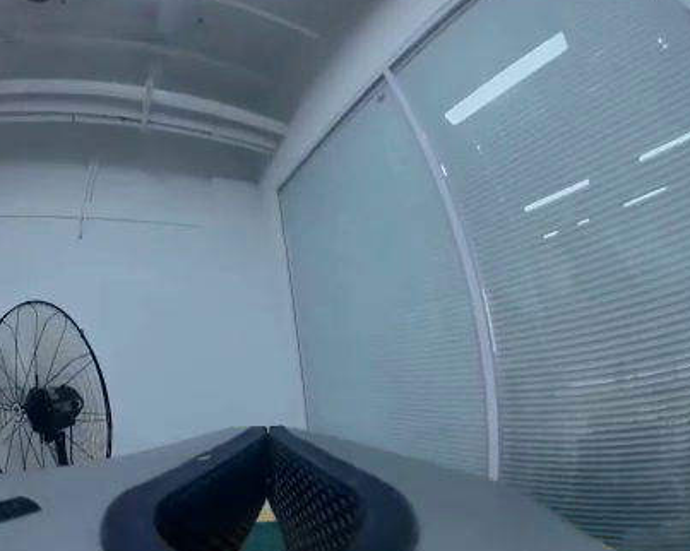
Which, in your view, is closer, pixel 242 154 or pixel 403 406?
pixel 403 406

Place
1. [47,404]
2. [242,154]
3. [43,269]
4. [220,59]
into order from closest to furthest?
1. [47,404]
2. [43,269]
3. [220,59]
4. [242,154]

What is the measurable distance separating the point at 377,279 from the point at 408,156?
1.815 ft

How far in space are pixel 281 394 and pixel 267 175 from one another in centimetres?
171.0

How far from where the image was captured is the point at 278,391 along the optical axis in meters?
1.560

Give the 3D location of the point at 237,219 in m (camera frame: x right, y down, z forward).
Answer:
(-0.824, -0.453, 1.895)

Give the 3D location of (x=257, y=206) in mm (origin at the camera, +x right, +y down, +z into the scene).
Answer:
(-711, -598, 2071)

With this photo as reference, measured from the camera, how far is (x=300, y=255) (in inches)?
65.66

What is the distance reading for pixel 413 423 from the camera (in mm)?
992

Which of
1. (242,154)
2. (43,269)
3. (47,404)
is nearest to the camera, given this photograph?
(47,404)

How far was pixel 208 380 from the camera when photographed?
132.9 centimetres

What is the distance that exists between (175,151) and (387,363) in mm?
2232

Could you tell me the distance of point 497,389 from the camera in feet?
2.602

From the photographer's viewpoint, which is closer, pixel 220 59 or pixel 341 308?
pixel 341 308

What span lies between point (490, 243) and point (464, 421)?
61.2 cm

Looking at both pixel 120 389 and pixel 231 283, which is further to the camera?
pixel 231 283

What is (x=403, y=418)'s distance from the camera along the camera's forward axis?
1030mm

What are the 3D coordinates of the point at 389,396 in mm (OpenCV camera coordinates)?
(213, 521, 1097)

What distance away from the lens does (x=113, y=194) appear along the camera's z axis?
1.331m

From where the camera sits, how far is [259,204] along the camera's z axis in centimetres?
208.8

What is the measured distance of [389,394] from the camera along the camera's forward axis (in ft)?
3.600

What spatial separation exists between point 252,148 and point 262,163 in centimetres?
24.0

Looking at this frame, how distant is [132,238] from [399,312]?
1.671 m
